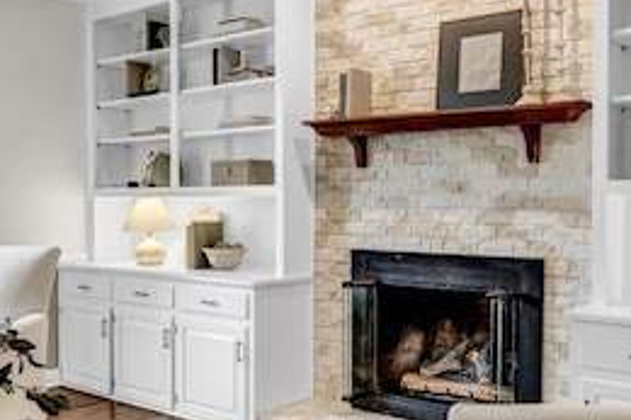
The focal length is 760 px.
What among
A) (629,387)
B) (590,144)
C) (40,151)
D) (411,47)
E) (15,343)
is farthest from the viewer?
(40,151)

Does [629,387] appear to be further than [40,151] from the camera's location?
No

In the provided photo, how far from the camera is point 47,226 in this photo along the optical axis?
16.3 feet

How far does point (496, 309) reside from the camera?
11.3ft

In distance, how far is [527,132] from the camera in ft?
10.8

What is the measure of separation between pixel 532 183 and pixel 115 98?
3.02 m

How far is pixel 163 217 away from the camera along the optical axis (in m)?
4.60

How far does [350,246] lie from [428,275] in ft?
1.67

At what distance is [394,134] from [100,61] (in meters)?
2.25

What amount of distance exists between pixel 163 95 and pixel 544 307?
2619 millimetres

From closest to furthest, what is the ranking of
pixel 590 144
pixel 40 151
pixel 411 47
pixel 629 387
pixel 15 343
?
pixel 15 343
pixel 629 387
pixel 590 144
pixel 411 47
pixel 40 151

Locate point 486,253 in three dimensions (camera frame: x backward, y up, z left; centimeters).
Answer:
(-354, -20, -81)

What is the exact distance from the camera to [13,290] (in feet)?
11.3

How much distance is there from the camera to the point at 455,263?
3.64 m

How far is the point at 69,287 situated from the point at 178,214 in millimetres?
810

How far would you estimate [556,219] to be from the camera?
332 cm

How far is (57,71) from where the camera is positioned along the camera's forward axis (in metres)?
5.01

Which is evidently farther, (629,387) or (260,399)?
(260,399)

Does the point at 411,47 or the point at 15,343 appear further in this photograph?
the point at 411,47

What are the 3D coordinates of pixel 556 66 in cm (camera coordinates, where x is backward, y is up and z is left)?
(-331, 63, -106)

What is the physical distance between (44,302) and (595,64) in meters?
2.58

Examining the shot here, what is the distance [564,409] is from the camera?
1.91 m

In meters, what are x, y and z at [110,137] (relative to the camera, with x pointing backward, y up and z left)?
(-5.19, 0.49, 1.36)
